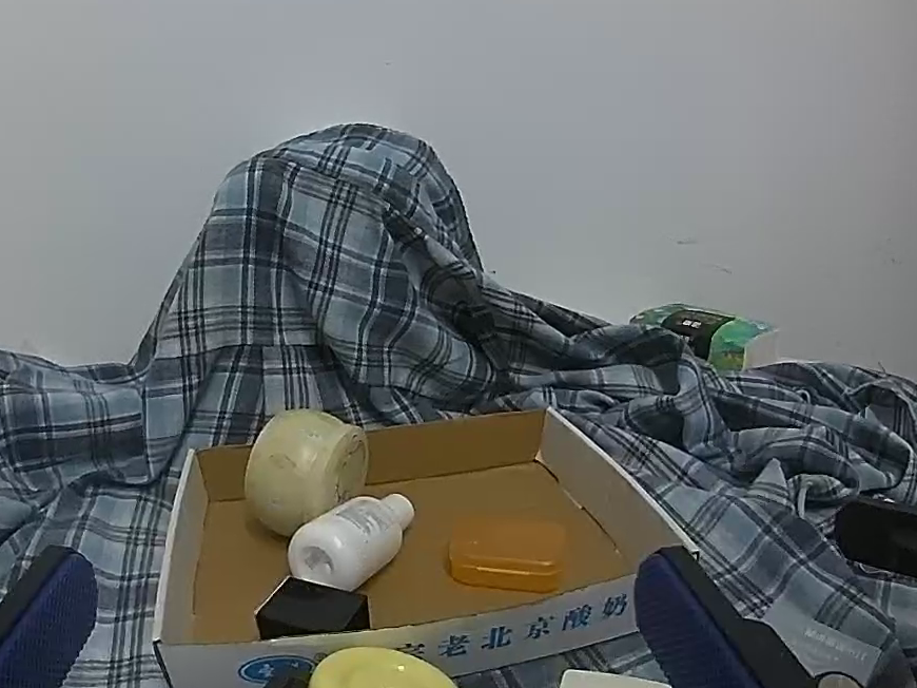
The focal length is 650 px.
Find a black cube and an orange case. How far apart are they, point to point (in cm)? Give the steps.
Black cube: at (311, 611), depth ≈ 26.2 cm
Orange case: at (506, 555), depth ≈ 31.5 cm
Difference across the image ≈ 9.5 cm
Depth difference = 31.5 - 26.2 = 5.3 cm
Straight-line distance = √(difference across the image² + depth difference²) = √(9.5² + 5.3²) = 10.9 cm
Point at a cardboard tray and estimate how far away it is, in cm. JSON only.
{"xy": [580, 453], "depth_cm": 38.2}
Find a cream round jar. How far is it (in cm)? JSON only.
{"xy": [306, 484], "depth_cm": 33.0}
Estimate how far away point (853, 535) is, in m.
0.145
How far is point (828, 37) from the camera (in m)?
0.645
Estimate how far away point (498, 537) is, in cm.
33.0
